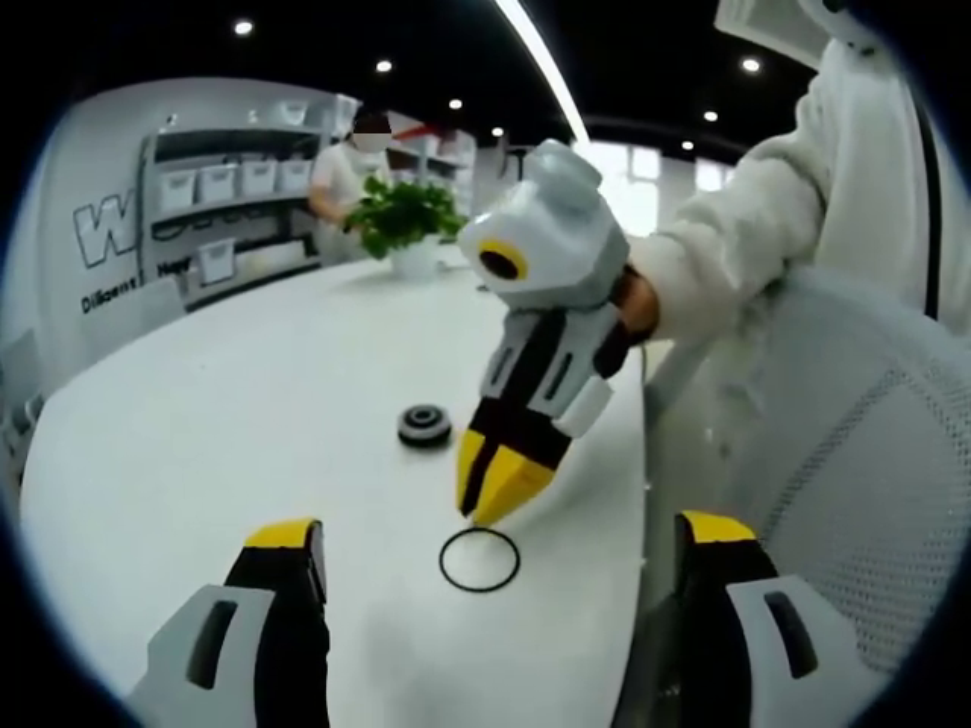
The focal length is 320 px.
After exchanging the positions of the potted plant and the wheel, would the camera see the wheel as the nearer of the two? no
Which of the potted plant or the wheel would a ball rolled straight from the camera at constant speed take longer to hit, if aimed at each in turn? the potted plant
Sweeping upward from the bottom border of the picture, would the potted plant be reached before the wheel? no
